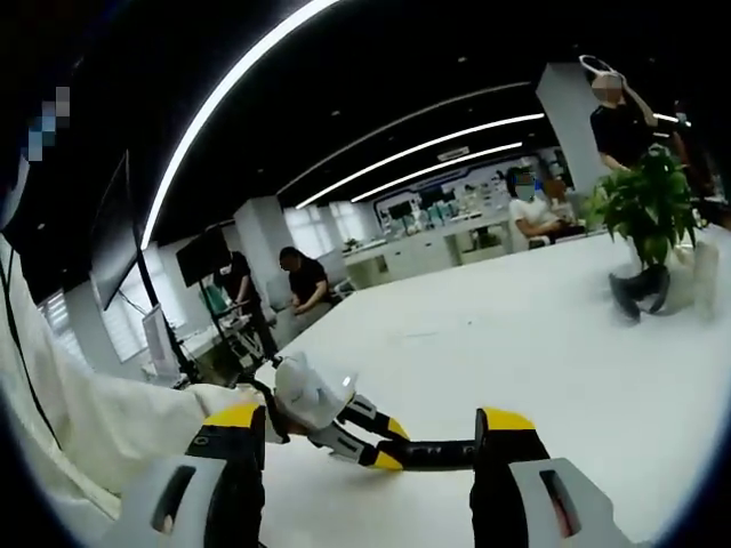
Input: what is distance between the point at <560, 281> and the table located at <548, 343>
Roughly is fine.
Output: distance from the point at <560, 281> to the table located at <548, 343> is roughly 0.3 metres
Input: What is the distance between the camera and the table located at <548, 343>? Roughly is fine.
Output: Relative to the camera, the table located at <548, 343> sits at a depth of 0.4 metres.
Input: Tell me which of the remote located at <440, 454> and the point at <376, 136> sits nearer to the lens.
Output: Comparing the remote located at <440, 454> and the point at <376, 136>, the smaller distance from the camera belongs to the remote located at <440, 454>.
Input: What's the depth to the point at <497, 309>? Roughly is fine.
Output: The camera is separated from the point at <497, 309> by 0.6 metres.
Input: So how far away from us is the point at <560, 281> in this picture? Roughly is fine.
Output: In camera coordinates, the point at <560, 281> has a depth of 0.5 metres.
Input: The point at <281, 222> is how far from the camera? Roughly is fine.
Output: As far as I can tell, the point at <281, 222> is 3.9 metres from the camera.
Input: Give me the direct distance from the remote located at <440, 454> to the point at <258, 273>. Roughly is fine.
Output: Measured point to point, the remote located at <440, 454> and the point at <258, 273> are 4.1 metres apart.
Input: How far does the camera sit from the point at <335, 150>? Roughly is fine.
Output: The distance between the lens and the point at <335, 150> is 3.1 metres.
